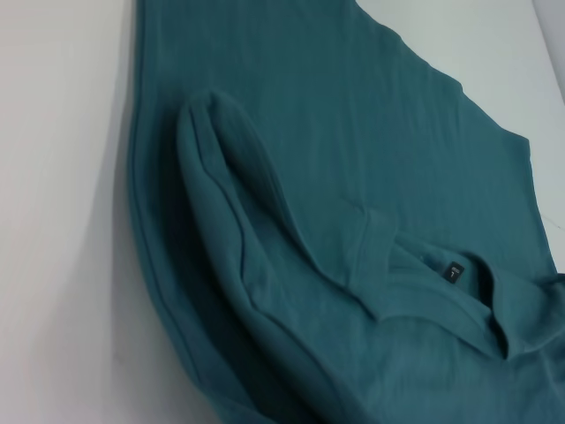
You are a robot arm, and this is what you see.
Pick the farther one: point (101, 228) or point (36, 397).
point (101, 228)

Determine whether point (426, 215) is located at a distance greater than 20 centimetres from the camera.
yes

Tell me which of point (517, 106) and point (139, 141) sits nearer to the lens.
point (139, 141)

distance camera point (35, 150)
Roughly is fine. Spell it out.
twenty-one centimetres

